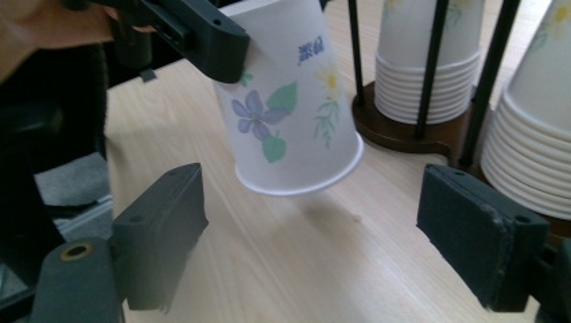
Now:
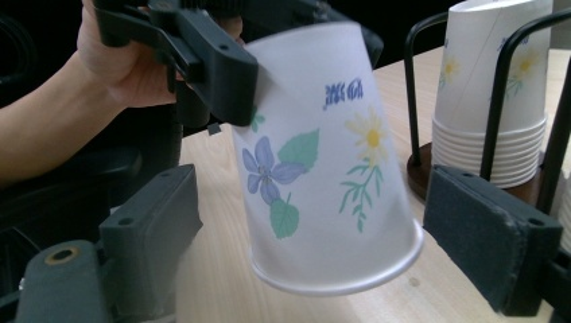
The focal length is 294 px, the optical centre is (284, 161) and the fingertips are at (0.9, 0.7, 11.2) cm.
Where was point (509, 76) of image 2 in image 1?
[449, 5]
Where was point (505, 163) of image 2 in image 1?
[441, 98]
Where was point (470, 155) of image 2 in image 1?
[410, 91]
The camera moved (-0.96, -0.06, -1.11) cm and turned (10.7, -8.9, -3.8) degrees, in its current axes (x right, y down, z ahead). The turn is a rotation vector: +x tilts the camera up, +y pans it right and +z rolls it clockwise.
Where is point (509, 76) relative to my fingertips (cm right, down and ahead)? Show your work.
In image 1: (449, 5)
Lens distortion: small
With the camera's turn undone = (449, 5) rotated by (-10.7, 8.9, 3.8) degrees = (508, 70)
Disparity in y = 70 - 76 = -6 px, too small to triangulate
Depth: about 17.8 cm
Right of the camera: about 13.8 cm
Down from the camera: about -5.2 cm
Offset = (right, down, depth) - fingertips = (13.8, -5.2, 17.8) - (0.9, 0.7, 11.2) = (12.9, -5.9, 6.6) cm
Is that point where the fingertips would close? no
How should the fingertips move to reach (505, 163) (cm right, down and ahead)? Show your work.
In image 1: (441, 98)
Lens distortion: small
With the camera's turn undone = (441, 98) rotated by (-10.7, 8.9, 3.8) degrees = (504, 163)
Disparity in x = 504 - 505 = -1 px, too small to triangulate
Depth: about 20.2 cm
Right of the camera: about 15.4 cm
Down from the camera: about 0.2 cm
Offset = (right, down, depth) - fingertips = (15.4, 0.2, 20.2) - (0.9, 0.7, 11.2) = (14.5, -0.5, 9.0) cm
Is that point where the fingertips would close? no
